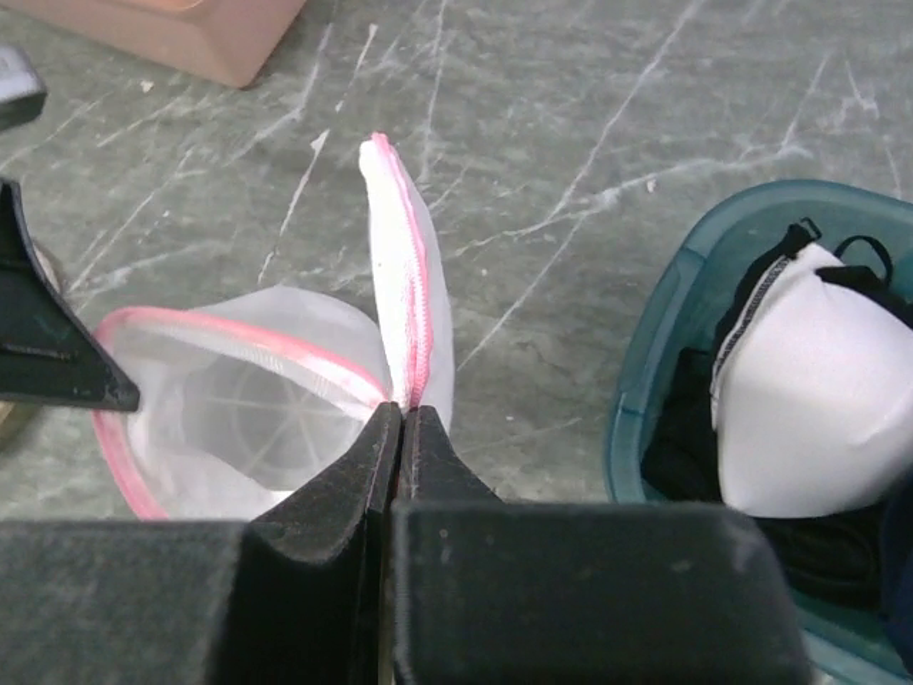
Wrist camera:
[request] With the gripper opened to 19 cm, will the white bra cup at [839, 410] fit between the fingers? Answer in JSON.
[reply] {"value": true}
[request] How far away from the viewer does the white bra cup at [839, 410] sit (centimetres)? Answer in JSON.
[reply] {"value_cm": 30.1}
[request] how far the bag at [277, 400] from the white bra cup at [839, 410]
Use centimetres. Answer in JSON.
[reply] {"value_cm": 29.4}
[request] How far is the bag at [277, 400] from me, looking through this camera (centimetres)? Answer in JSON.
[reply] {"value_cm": 35.5}
